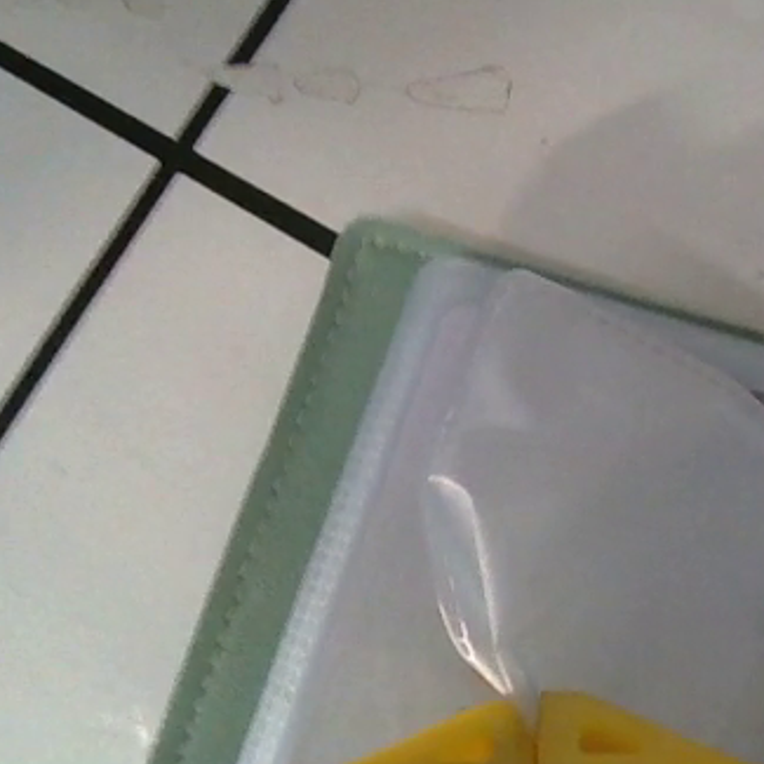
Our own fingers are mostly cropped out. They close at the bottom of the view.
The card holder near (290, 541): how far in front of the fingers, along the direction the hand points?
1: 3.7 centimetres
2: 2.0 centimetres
1
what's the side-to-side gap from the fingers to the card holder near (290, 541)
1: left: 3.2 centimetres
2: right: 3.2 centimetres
1
